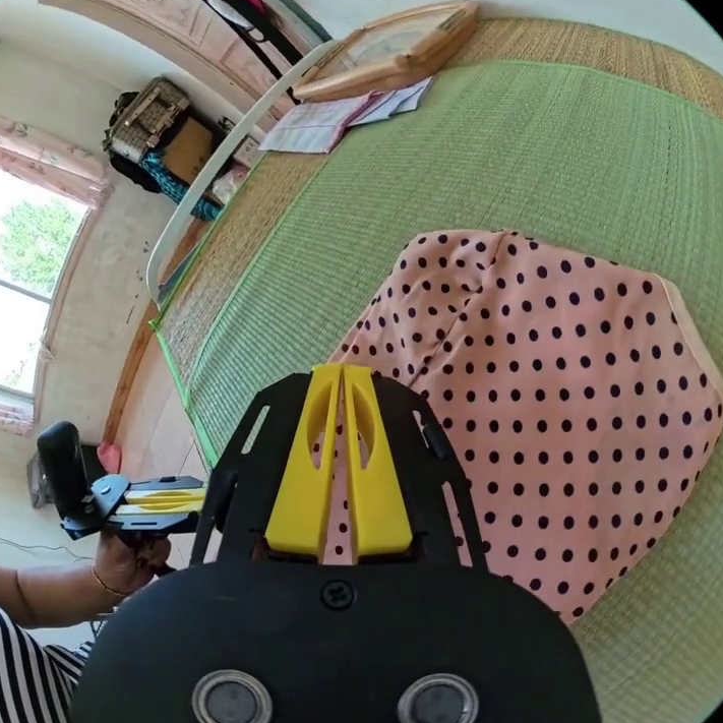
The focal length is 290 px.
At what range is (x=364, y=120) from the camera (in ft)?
1.232

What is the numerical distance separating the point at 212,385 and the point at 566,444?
16.24 inches

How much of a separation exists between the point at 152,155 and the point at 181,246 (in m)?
0.975

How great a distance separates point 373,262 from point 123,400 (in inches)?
125.23

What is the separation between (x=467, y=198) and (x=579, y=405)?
0.212 meters

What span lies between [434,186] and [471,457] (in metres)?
0.269

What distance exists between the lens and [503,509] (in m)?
0.154

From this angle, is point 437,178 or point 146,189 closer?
point 437,178

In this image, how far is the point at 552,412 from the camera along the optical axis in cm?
15.8

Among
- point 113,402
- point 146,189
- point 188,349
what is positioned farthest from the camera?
point 113,402

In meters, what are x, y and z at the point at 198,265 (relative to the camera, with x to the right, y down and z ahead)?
(-0.360, -0.218, 0.555)

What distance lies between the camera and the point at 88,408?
206.6cm

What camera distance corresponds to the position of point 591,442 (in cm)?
13.9

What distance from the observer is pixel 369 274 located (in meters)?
0.283

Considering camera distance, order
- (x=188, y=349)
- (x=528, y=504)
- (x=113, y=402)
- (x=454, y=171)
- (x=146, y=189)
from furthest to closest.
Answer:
(x=113, y=402), (x=146, y=189), (x=188, y=349), (x=454, y=171), (x=528, y=504)

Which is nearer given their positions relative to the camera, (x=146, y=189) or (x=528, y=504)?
(x=528, y=504)

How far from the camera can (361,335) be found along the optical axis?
0.234 metres

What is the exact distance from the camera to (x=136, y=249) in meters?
1.850

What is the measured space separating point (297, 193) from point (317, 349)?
305 mm

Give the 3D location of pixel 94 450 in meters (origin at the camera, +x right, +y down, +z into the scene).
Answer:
(-2.828, 0.926, 2.101)

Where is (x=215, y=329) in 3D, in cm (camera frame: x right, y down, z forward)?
(-23.1, -5.2, 41.4)

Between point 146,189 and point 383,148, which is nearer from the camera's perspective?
point 383,148

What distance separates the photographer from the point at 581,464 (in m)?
0.140
